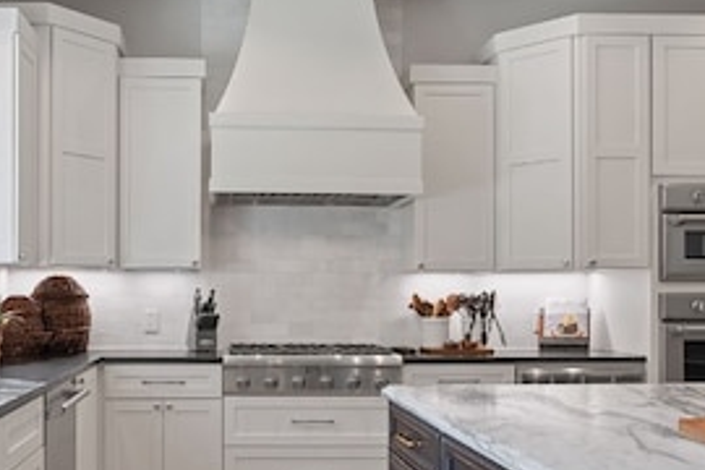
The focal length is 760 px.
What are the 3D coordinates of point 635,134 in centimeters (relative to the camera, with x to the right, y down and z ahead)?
(147, -51, 434)

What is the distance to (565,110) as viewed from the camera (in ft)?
14.2

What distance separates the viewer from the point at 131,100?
4110mm

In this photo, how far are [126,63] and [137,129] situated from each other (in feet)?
1.17

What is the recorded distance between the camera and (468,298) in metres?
4.60

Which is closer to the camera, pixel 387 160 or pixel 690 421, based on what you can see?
pixel 690 421

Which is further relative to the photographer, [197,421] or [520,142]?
[520,142]

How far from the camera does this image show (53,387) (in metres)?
2.68

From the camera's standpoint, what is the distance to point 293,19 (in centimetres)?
413

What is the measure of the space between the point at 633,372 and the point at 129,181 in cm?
290

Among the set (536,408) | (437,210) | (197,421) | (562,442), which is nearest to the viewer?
(562,442)

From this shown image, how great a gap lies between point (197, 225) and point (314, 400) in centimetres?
116

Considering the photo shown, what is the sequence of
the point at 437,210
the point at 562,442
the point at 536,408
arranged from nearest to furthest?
the point at 562,442, the point at 536,408, the point at 437,210

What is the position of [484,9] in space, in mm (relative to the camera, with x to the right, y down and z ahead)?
(764, -1347, 4910)

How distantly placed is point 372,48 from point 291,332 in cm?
167

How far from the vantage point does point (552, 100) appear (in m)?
4.36

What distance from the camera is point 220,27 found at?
4548mm

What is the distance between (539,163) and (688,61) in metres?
0.92

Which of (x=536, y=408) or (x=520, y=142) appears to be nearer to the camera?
(x=536, y=408)

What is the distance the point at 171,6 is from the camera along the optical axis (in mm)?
4568

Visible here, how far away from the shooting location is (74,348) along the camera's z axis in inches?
151

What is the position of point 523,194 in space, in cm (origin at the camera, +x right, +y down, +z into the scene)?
(92, -20, 439)

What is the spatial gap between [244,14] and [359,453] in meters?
2.62
